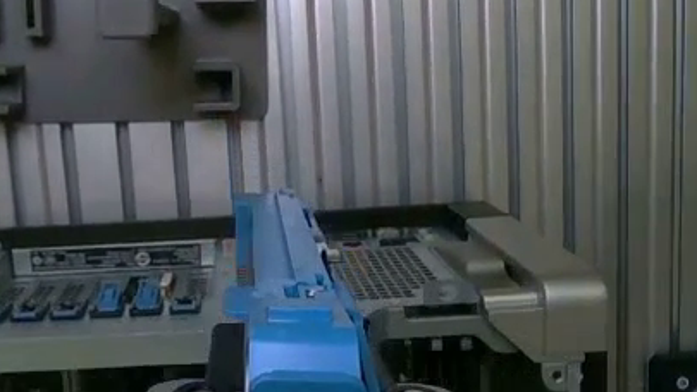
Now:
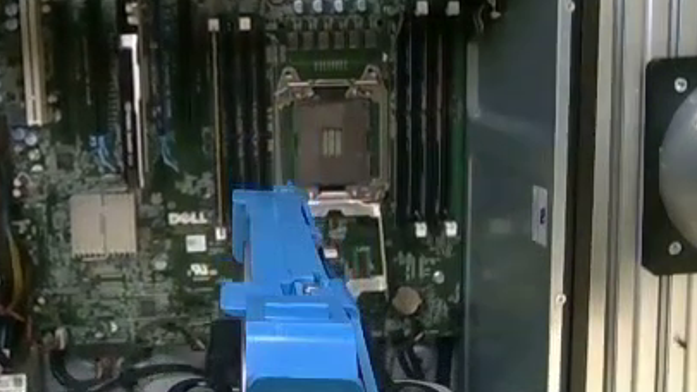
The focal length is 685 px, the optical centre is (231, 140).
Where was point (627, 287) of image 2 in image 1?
out of view
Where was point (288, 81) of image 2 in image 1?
out of view
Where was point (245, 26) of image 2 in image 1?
hidden
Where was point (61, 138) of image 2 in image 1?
out of view
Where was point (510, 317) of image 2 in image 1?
out of view
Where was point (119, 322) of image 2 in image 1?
out of view
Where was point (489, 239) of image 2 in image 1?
out of view
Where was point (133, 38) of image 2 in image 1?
out of view
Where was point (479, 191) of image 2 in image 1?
out of view
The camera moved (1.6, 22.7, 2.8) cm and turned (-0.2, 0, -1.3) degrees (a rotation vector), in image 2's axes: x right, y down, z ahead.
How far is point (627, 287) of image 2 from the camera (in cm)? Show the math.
Match in image 1: out of view, so can't triangulate
Depth ~ 51.5 cm
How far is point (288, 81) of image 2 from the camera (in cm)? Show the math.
Match in image 1: out of view, so can't triangulate
Depth ~ 46.3 cm
